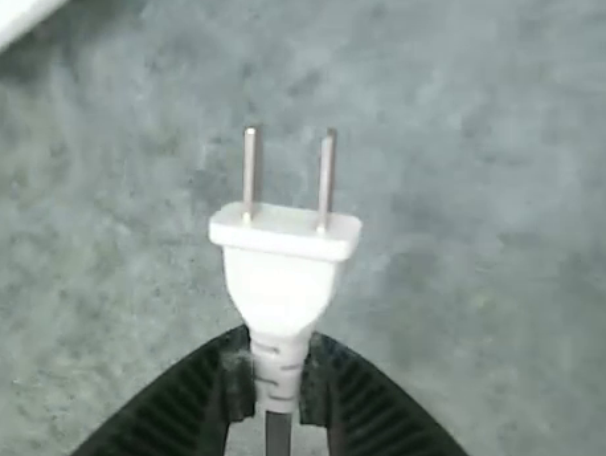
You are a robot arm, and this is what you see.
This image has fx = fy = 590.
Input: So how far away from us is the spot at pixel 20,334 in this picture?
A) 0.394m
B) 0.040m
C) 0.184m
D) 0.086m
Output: C)
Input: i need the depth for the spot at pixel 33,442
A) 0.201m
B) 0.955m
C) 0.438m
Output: A)
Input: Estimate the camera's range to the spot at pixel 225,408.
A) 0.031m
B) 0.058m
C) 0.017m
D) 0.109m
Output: D)
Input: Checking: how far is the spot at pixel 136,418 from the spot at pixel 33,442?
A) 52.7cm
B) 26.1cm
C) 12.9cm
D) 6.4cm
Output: C)
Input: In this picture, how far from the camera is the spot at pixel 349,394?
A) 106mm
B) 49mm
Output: A)
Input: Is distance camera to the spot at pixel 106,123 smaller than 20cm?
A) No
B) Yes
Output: B)
